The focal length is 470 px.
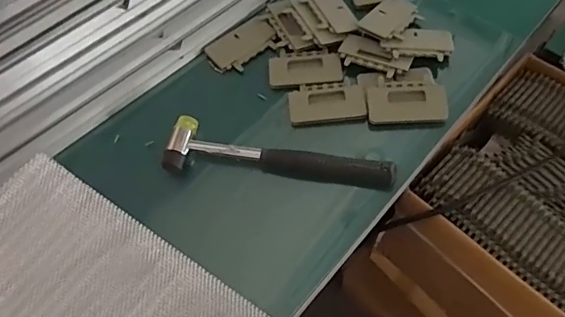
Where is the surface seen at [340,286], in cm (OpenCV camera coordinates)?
(12.9, 28.1, 104.3)

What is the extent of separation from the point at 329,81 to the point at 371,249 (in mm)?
575

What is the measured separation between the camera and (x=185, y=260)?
1.427 feet

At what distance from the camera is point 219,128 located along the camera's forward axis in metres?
0.548

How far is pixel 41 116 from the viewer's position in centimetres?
53.2

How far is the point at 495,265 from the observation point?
1.543 feet

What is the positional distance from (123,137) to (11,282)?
0.618ft

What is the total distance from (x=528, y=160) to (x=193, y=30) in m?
0.421

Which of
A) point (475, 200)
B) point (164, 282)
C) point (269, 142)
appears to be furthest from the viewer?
point (269, 142)

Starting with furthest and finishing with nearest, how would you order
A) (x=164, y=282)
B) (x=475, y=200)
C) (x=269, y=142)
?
(x=269, y=142) → (x=475, y=200) → (x=164, y=282)

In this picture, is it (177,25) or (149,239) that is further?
(177,25)

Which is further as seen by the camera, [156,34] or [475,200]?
[156,34]

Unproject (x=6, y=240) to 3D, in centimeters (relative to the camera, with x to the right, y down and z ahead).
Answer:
(-23.4, 6.9, 42.1)

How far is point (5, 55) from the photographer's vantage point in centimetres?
52.7

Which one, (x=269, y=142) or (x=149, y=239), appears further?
(x=269, y=142)

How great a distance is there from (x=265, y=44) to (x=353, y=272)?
62.4 centimetres

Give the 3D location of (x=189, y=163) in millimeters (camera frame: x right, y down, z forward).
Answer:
(-102, 5, 529)

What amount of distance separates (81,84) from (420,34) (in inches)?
15.70

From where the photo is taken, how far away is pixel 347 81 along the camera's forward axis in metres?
0.539

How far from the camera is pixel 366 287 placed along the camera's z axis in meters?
1.026

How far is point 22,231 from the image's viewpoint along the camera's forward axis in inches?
16.73

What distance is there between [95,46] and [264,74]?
19.5cm

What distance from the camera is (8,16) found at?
52.8 centimetres
